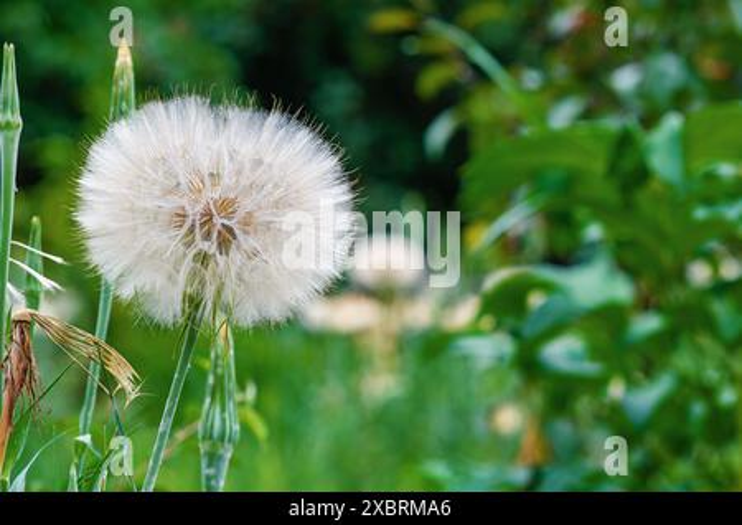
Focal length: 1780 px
width (the fluffy seed head sphere @ (215, 210)) ... 8cm
the green leaf @ (536, 162) vs the curved stem @ (173, 395) nearer camera ... the curved stem
